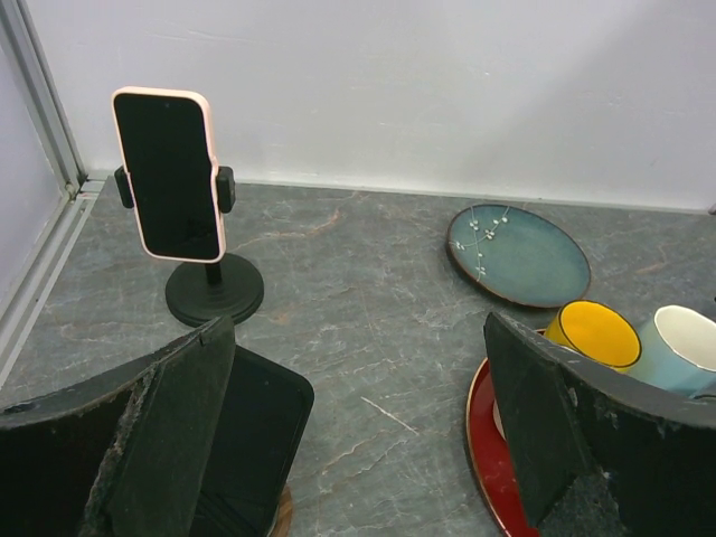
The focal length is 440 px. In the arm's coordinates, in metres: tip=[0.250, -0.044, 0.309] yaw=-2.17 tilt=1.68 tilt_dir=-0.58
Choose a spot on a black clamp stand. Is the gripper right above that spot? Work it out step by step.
Black clamp stand: pixel (203, 291)
Where the gripper would land: below the picture
Offset right in the picture ≈ -0.144 m
Offset up in the picture ≈ 0.252 m
Picture right, in the arm's axes = (cos(yaw), sin(yaw)) = (cos(-2.17), sin(-2.17)) = (-0.564, -0.826)
Picture up, in the arm's axes = (-sin(yaw), cos(yaw)) = (0.826, -0.564)
Move = offset right · picture right + offset up · picture up = -0.144 · (-0.564, -0.826) + 0.252 · (0.826, -0.564) = (0.289, -0.023) m
New position = tip + move = (0.250, -0.044) + (0.289, -0.023) = (0.539, -0.067) m
Distance to move = √(0.289² + (-0.023)²) = 0.290 m
Lined up (within 0.02 m)? 0.290 ≥ 0.02, so no
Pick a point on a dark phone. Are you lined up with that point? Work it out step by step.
Dark phone: pixel (162, 129)
Where the gripper would land: below the picture
Offset right in the picture ≈ -0.148 m
Offset up in the picture ≈ 0.227 m
Picture right, in the arm's axes = (cos(yaw), sin(yaw)) = (cos(-2.17), sin(-2.17)) = (-0.564, -0.826)
Picture up, in the arm's axes = (-sin(yaw), cos(yaw)) = (0.826, -0.564)
Move = offset right · picture right + offset up · picture up = -0.148 · (-0.564, -0.826) + 0.227 · (0.826, -0.564) = (0.271, -0.006) m
New position = tip + move = (0.250, -0.044) + (0.271, -0.006) = (0.521, -0.050) m
Distance to move = √(0.271² + (-0.006)²) = 0.271 m
Lined up (within 0.02 m)? 0.271 ≥ 0.02, so no
